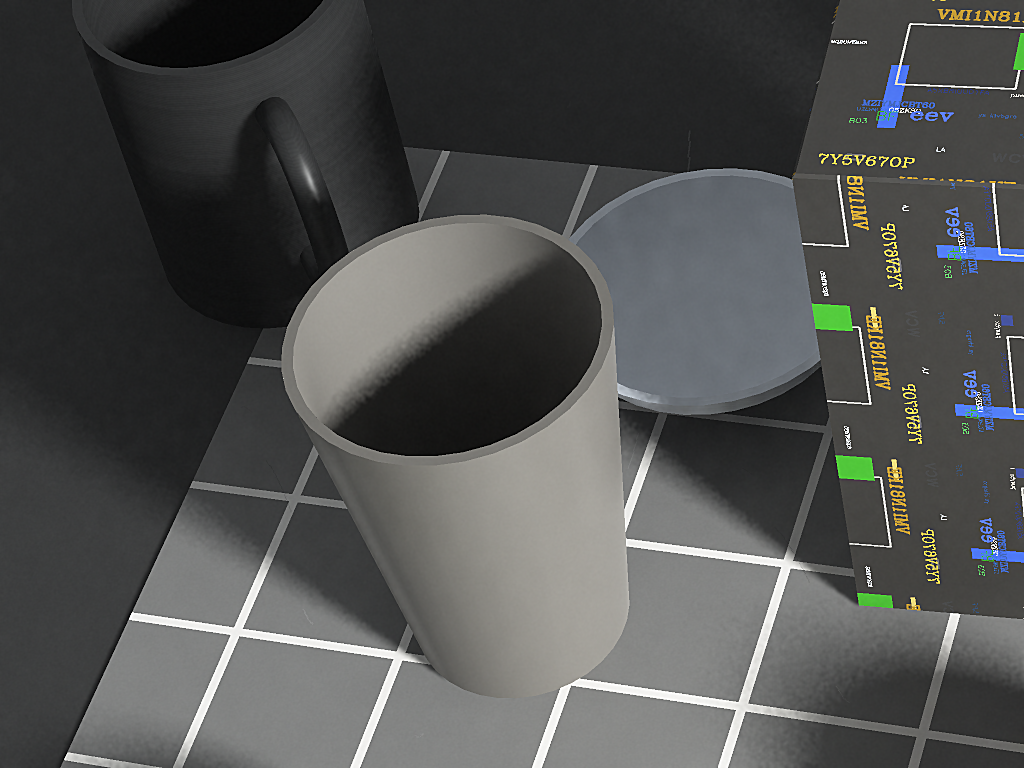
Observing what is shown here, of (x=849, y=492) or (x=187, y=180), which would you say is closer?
(x=849, y=492)

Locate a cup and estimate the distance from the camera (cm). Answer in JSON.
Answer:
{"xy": [460, 378], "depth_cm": 90.7}

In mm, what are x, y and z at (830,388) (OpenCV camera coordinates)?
(80, 1, 844)

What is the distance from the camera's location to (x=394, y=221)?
101.6cm

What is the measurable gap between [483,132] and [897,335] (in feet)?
0.880

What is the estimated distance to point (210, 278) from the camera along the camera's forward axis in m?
1.008

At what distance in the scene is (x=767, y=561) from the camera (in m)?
0.926

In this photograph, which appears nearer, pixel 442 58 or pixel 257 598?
pixel 257 598

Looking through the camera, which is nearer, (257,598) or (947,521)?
(947,521)

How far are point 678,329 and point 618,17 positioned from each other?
0.477ft

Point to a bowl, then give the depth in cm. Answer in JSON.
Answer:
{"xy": [705, 290], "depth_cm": 99.2}

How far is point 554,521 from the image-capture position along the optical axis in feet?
2.791

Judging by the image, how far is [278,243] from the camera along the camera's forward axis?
99.1 centimetres

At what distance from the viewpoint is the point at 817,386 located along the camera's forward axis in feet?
3.165

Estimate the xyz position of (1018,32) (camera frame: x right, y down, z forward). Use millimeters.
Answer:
(121, -84, 808)

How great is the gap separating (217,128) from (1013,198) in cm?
26.9

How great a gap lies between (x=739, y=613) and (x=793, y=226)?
13.3 centimetres

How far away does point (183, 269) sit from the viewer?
1014 millimetres

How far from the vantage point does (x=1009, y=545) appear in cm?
87.4
